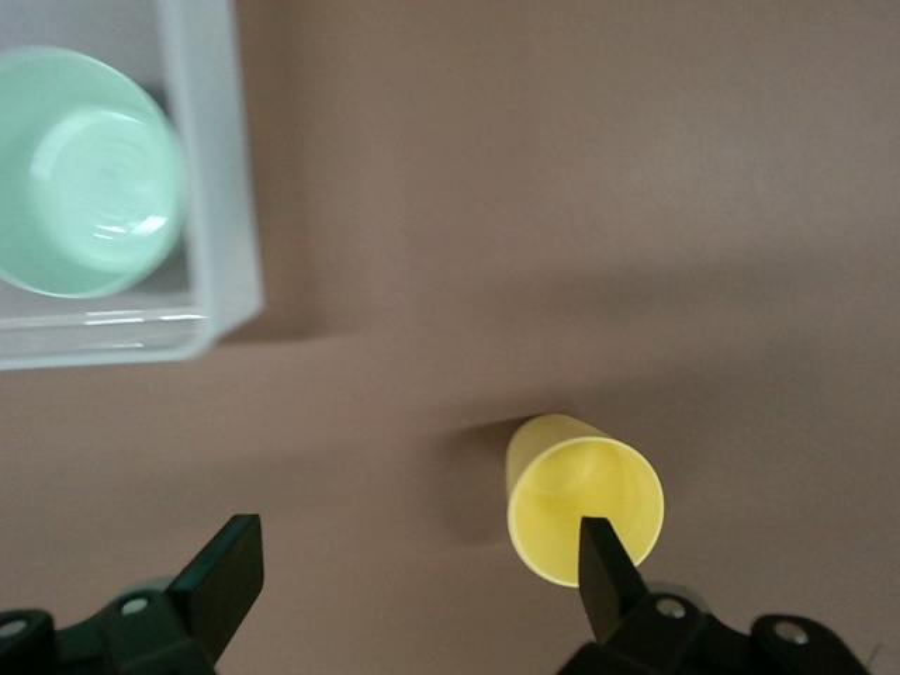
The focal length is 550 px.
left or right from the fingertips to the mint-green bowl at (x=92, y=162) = left
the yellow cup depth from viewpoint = 339 millimeters
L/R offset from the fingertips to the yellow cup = right by 82 millimeters
